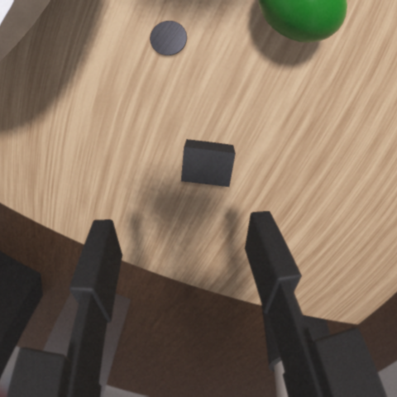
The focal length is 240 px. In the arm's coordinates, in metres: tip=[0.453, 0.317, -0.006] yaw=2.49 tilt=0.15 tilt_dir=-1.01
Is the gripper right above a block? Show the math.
Block: at (208, 163)
Spot straight below the gripper: (192, 176)
Offset right in the image ≈ 0.010 m
Offset up in the image ≈ 0.014 m
Image right, in the arm's axes = (cos(yaw), sin(yaw)) = (cos(2.49), sin(2.49)) = (-0.795, 0.606)
Image up, in the arm's axes = (-sin(yaw), cos(yaw)) = (-0.606, -0.795)
Move = offset right · image right + offset up · image up = 0.010 · (-0.795, 0.606) + 0.014 · (-0.606, -0.795) = (-0.016, -0.005) m
Goal = tip + move = (0.453, 0.317) + (-0.016, -0.005) = (0.437, 0.312) m
Length of the move = √((-0.016)² + (-0.005)²) = 0.017 m
Lined up (within 0.02 m)? 0.017 < 0.02, so yes
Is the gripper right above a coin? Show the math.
Coin: at (168, 38)
Spot straight below the gripper: (192, 176)
Offset right in the image ≈ -0.010 m
Offset up in the image ≈ 0.078 m
Image right, in the arm's axes = (cos(yaw), sin(yaw)) = (cos(2.49), sin(2.49)) = (-0.795, 0.606)
Image up, in the arm's axes = (-sin(yaw), cos(yaw)) = (-0.606, -0.795)
Move = offset right · image right + offset up · image up = -0.010 · (-0.795, 0.606) + 0.078 · (-0.606, -0.795) = (-0.039, -0.068) m
Goal = tip + move = (0.453, 0.317) + (-0.039, -0.068) = (0.414, 0.249) m
Length of the move = √((-0.039)² + (-0.068)²) = 0.078 m
Lined up (within 0.02 m)? 0.078 ≥ 0.02, so no
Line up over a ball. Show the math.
Ball: at (305, 17)
Spot straight below the gripper: (192, 176)
Offset right in the image ≈ 0.046 m
Offset up in the image ≈ 0.084 m
Image right, in the arm's axes = (cos(yaw), sin(yaw)) = (cos(2.49), sin(2.49)) = (-0.795, 0.606)
Image up, in the arm's axes = (-sin(yaw), cos(yaw)) = (-0.606, -0.795)
Move = offset right · image right + offset up · image up = 0.046 · (-0.795, 0.606) + 0.084 · (-0.606, -0.795) = (-0.087, -0.039) m
Goal = tip + move = (0.453, 0.317) + (-0.087, -0.039) = (0.366, 0.278) m
Length of the move = √((-0.087)² + (-0.039)²) = 0.095 m
Lined up already (within 0.02 m)? 0.095 ≥ 0.02, so no
